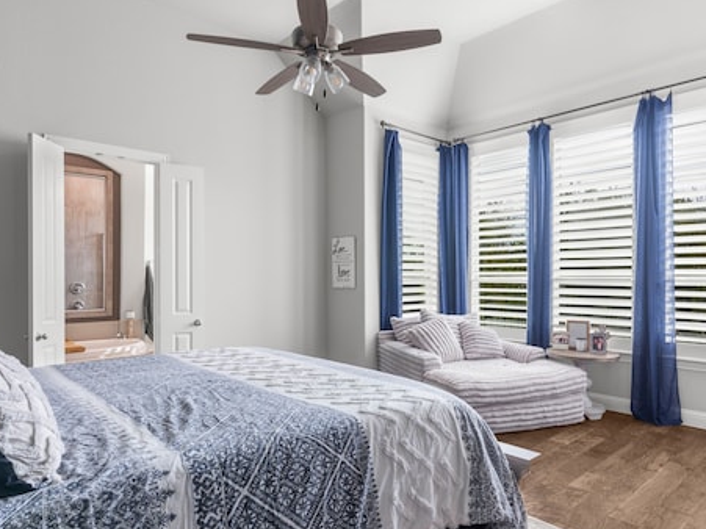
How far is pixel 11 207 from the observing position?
3.15 metres

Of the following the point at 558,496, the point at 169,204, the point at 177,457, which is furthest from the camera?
the point at 169,204

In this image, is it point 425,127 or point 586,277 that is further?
point 425,127

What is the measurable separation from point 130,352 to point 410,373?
8.34 ft

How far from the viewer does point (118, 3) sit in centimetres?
359

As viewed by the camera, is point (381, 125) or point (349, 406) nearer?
point (349, 406)

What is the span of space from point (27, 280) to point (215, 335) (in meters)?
1.41

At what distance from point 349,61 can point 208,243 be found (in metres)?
1.92

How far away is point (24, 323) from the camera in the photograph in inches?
125

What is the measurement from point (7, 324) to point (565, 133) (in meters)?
4.73

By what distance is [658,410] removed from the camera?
12.3ft

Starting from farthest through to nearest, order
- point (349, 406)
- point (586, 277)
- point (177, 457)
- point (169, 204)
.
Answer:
point (586, 277) → point (169, 204) → point (349, 406) → point (177, 457)

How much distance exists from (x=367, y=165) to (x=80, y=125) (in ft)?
7.65

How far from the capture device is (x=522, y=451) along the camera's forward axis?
1769mm

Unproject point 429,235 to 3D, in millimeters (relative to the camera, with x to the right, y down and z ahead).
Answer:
(826, -308, 5159)

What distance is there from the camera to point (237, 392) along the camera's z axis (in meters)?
1.69

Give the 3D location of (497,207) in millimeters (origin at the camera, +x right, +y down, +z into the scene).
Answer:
(1510, -595, 5031)

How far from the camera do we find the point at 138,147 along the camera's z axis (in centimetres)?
367

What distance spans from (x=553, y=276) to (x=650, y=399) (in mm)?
1315

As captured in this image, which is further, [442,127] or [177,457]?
[442,127]

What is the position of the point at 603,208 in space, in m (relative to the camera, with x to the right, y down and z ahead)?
(2.21, -0.49, 4.23)

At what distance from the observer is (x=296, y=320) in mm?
4591

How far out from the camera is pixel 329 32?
2.29 meters
